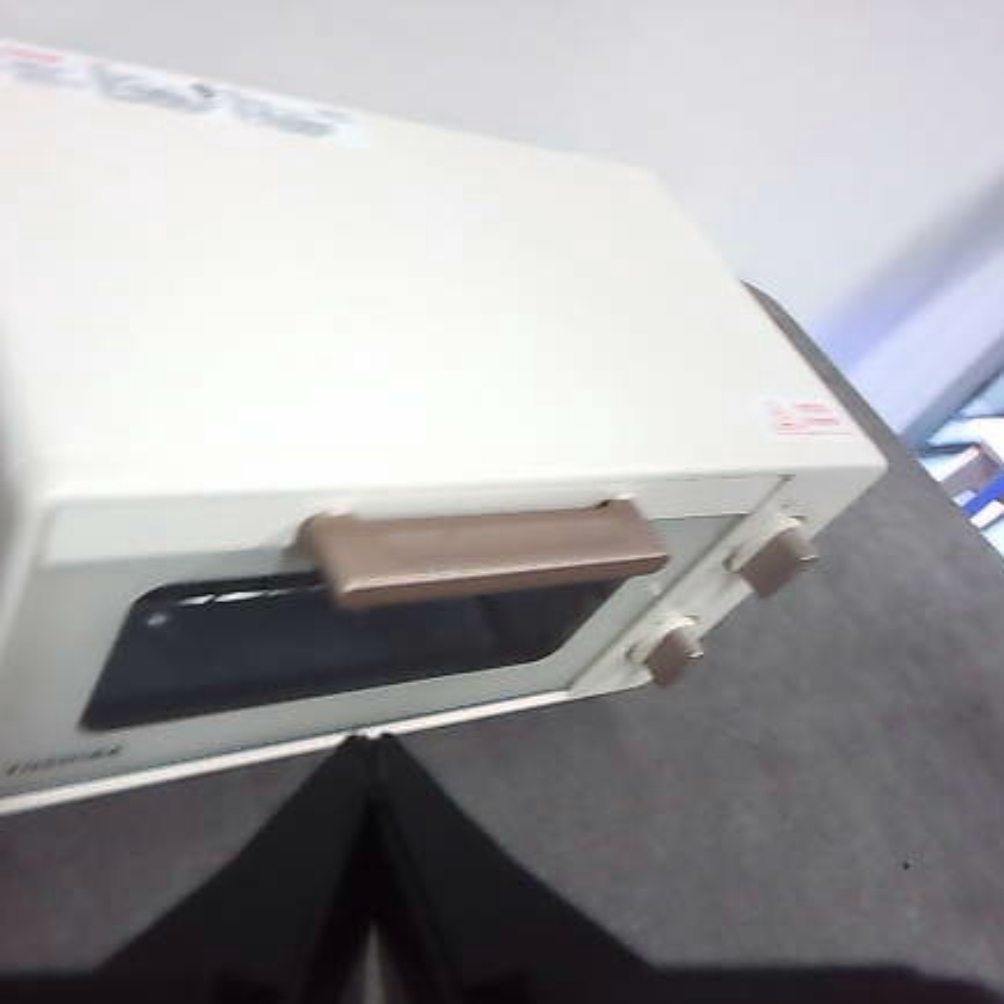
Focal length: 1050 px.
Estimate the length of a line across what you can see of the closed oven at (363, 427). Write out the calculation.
True size ~ 27.4 cm
Edge pixels: (301, 103), (421, 730)
Size in the image = sqrt((421 - 301)**2 + (730 - 103)**2) = 638 px
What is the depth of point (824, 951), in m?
0.530
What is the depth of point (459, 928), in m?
0.084
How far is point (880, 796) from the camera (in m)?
0.623
